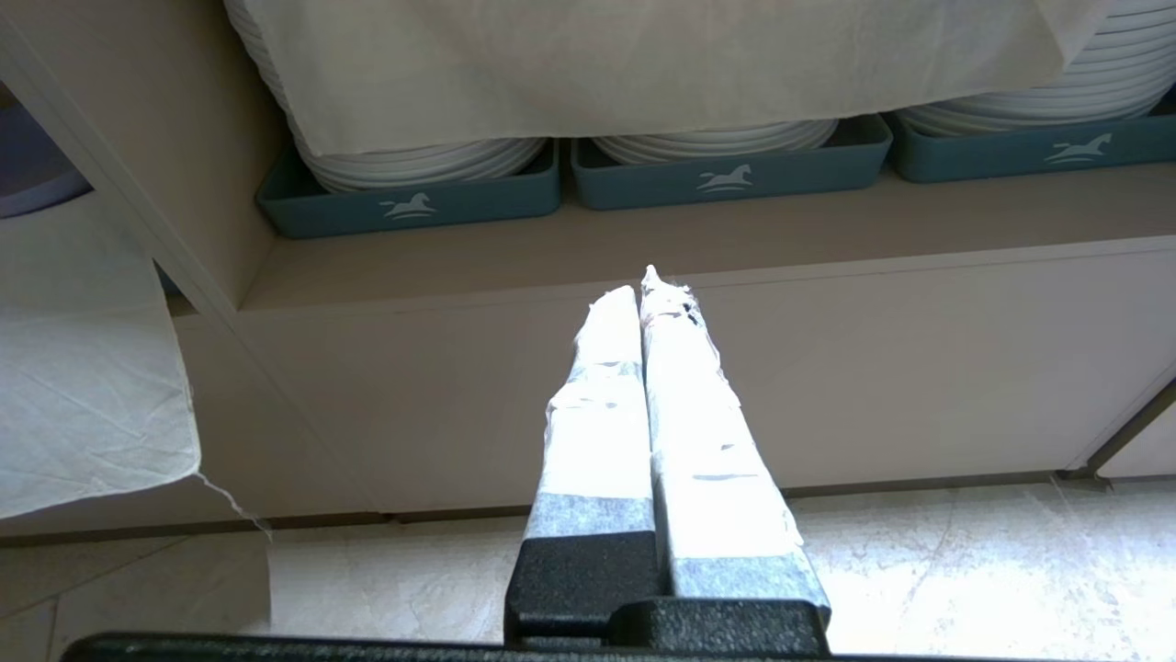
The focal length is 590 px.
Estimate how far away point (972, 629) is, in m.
0.641
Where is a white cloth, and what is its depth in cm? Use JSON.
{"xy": [99, 439], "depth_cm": 45.5}
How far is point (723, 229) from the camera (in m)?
0.469
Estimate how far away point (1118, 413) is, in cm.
57.0
